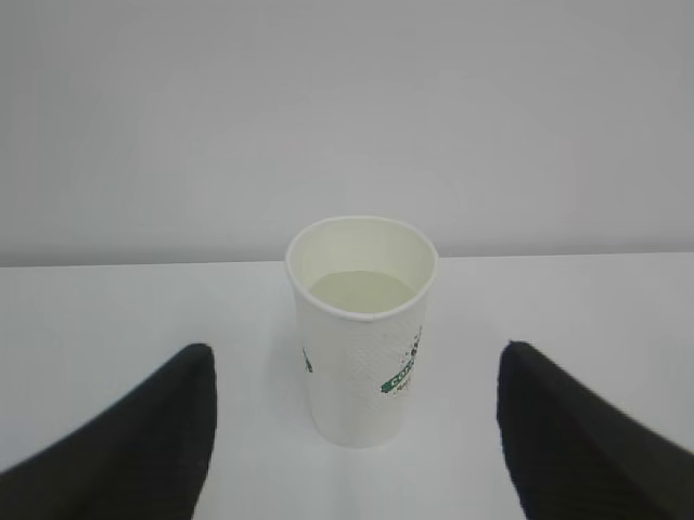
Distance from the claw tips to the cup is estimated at 118 millimeters.
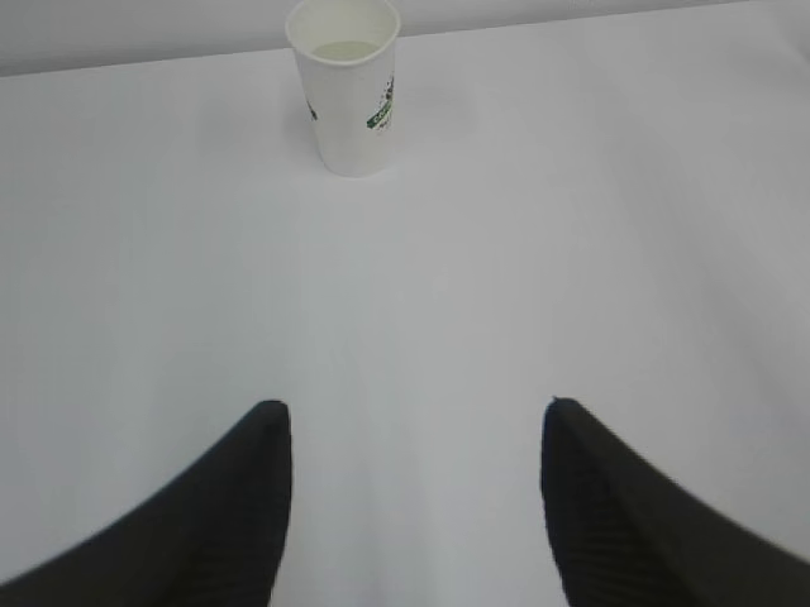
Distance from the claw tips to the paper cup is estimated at 349 millimeters.
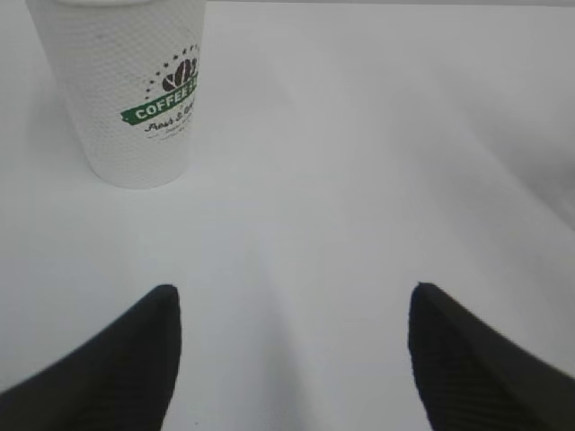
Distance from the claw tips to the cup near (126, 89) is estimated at 131 millimeters.
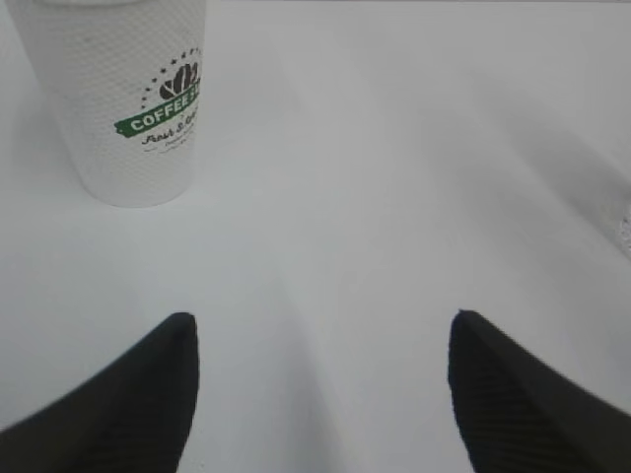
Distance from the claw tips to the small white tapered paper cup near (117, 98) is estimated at 134 millimeters.
